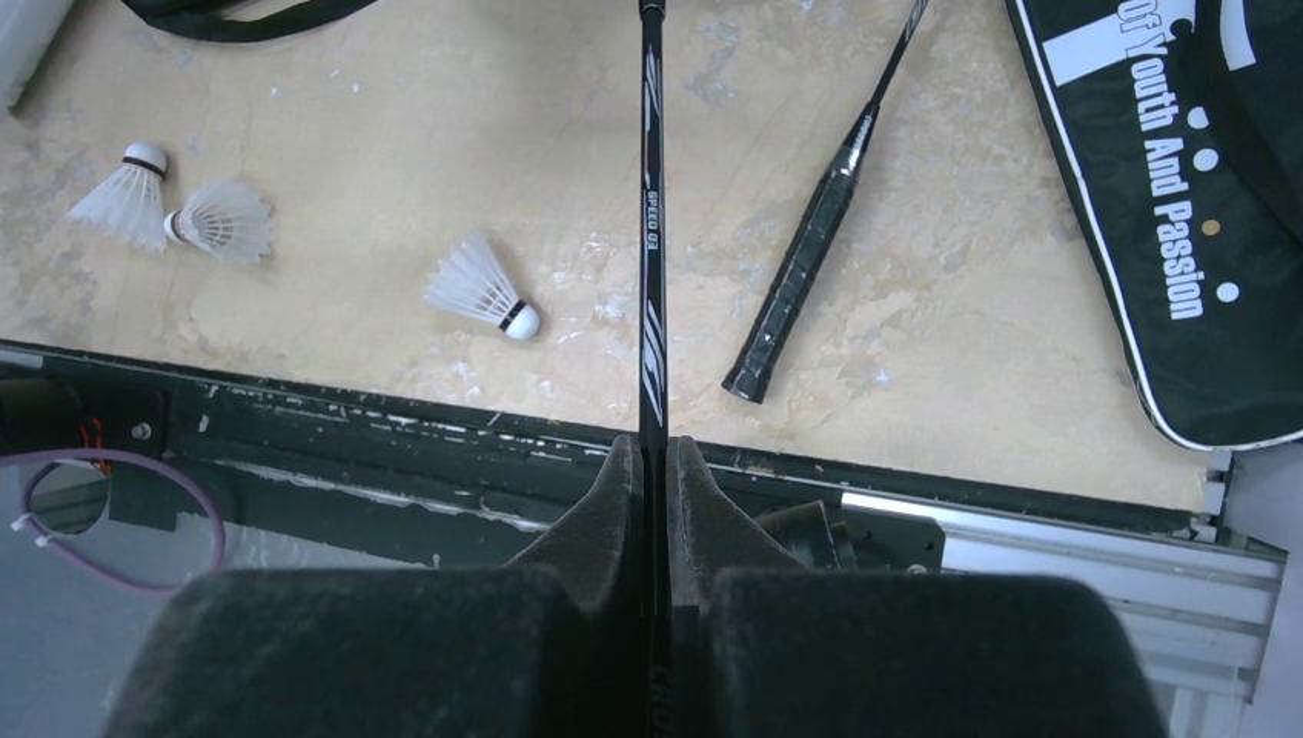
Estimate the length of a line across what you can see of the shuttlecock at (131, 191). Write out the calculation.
True size ≈ 7.8 cm
Edges: (114, 236), (149, 144)
Size in the image = √((149 − 114)² + (236 − 144)²) = 98 px
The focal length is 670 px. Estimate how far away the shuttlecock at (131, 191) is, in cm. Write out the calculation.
Distance = focal length × true size ÷ size in the image = 670 × 7.8 ÷ 98 = 53.3 cm
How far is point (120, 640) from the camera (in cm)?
56.4
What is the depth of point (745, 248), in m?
0.46
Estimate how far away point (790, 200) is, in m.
0.45
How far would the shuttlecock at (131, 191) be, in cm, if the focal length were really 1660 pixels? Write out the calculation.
Distance = focal length × true size ÷ size in the image = 1660 × 7.8 ÷ 98 = 132.1 cm
